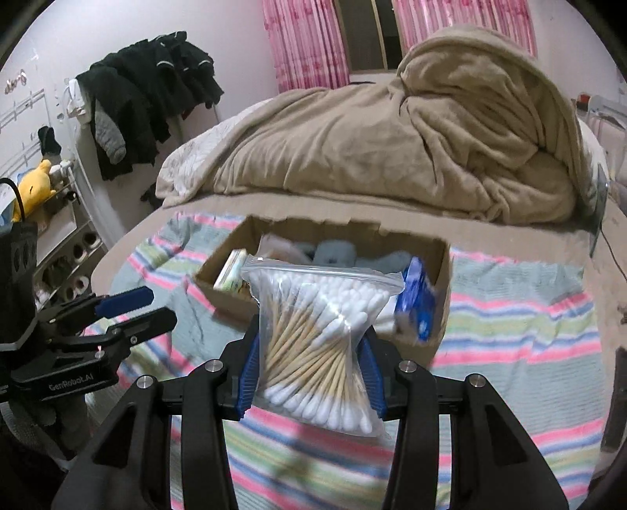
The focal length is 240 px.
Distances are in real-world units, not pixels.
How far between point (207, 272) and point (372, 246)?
192mm

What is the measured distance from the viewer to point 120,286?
34.7cm

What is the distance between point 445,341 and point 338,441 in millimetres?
136

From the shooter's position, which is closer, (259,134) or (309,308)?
(309,308)

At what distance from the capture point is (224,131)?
2.153 feet

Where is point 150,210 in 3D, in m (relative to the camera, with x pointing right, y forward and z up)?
(-1.268, 1.598, 0.375)

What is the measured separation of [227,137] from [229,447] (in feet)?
2.370

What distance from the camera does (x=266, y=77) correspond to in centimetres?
231.8

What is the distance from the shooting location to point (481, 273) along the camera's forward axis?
0.845 ft

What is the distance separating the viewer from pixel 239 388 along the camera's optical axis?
6.5 centimetres

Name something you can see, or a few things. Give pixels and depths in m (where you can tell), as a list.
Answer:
- open cardboard box [336, 235]: 0.277 m
- yellow toy [33, 184]

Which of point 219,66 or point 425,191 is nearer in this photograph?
point 425,191

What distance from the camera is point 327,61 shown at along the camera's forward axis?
6.718 feet

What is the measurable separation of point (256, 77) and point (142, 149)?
192.4 cm

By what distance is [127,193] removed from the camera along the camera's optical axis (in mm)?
1374

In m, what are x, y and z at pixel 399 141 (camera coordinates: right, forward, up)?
(0.172, 0.398, 0.219)

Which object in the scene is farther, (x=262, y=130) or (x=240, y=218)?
(x=262, y=130)

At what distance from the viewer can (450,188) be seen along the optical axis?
374 millimetres
